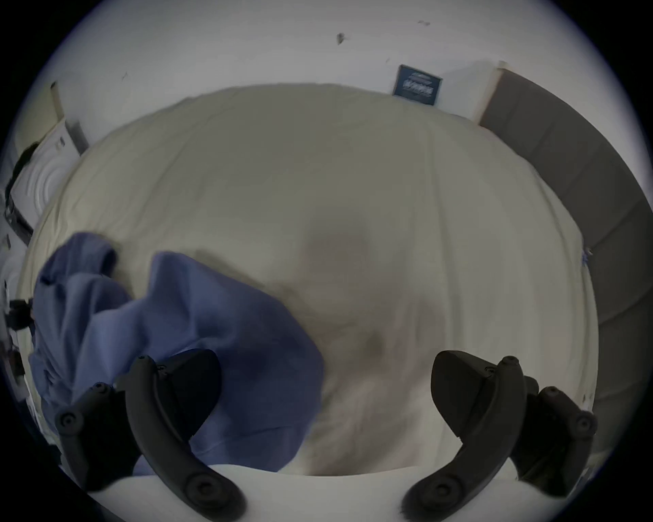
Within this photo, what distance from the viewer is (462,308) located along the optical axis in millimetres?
122

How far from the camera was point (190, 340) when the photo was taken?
0.264ft

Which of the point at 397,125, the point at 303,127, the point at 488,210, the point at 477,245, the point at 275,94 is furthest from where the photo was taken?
the point at 275,94

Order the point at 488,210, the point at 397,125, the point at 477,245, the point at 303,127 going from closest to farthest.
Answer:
the point at 477,245 < the point at 488,210 < the point at 303,127 < the point at 397,125

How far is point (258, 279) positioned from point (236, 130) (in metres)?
0.241

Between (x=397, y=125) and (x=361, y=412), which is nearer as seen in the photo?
(x=361, y=412)

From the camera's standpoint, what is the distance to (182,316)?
3.31 inches

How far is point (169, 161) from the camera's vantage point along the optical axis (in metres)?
0.182

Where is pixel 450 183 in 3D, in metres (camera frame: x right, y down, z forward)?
(0.148, -0.094, 0.189)

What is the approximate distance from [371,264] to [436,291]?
0.053 m

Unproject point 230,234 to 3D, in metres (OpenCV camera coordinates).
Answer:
(-0.074, -0.021, 0.136)

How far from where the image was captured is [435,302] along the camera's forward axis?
12.3cm

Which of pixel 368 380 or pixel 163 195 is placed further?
pixel 163 195

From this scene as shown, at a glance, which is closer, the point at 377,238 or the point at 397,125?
the point at 377,238

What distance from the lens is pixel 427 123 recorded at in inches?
11.53

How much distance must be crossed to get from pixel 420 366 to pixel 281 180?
0.186m

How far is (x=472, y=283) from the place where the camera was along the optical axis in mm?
131

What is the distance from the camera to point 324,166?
181 mm

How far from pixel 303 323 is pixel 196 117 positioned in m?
0.444

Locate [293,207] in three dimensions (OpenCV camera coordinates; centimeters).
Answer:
(-2.7, -4.4, 15.2)

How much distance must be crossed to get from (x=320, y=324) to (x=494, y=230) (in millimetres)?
211

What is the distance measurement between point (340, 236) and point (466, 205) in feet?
0.512

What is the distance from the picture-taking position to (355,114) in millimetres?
267
